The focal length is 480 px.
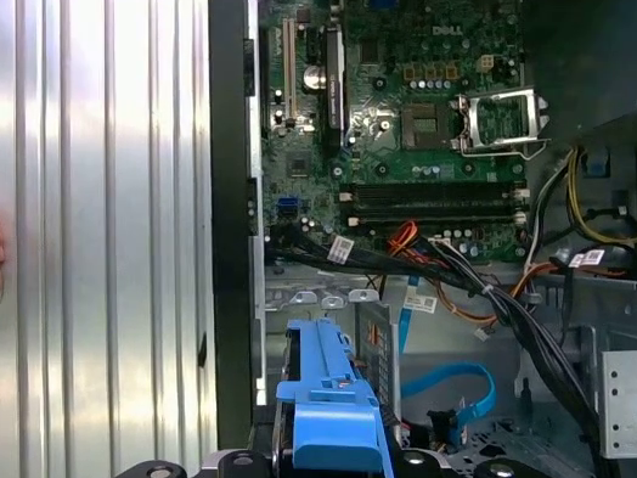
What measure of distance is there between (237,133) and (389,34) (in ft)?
0.770

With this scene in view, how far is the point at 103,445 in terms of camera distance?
41.4 centimetres

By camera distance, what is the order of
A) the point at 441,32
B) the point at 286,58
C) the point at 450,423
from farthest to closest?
1. the point at 441,32
2. the point at 286,58
3. the point at 450,423

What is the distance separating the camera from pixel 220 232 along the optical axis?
0.252 meters

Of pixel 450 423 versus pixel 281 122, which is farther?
pixel 281 122

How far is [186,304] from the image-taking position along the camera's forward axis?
0.423 metres

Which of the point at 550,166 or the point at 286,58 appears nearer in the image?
the point at 286,58

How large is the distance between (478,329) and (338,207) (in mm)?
166

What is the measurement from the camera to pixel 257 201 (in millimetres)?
261

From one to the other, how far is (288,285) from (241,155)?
0.190 m

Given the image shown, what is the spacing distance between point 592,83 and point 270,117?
9.53 inches

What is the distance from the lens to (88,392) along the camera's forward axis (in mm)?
413

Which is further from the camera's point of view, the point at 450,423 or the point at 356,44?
the point at 356,44

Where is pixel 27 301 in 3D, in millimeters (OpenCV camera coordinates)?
(-259, 55, 411)

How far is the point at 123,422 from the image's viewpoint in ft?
1.361

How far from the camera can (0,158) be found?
41.1cm

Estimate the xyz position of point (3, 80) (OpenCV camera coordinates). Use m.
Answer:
(-0.283, -0.142, 0.414)

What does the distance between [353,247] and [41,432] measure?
323 millimetres

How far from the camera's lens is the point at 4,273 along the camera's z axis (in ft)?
1.342

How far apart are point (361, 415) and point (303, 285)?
31.2 centimetres

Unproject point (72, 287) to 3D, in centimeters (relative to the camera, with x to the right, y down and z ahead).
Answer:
(-21.9, 4.3, 41.5)

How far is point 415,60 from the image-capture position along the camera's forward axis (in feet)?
1.391

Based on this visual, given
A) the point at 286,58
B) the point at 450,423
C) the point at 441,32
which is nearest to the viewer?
the point at 450,423
